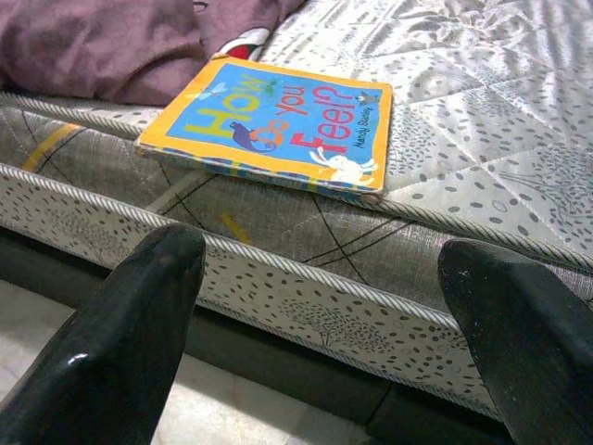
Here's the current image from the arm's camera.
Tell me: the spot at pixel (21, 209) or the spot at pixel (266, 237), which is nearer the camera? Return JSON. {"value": "spot at pixel (266, 237)"}
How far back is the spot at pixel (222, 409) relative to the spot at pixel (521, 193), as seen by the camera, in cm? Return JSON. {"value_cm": 28.0}
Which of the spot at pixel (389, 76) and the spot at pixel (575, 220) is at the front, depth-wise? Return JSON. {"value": "spot at pixel (575, 220)"}
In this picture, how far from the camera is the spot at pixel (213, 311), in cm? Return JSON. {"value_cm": 45.1}
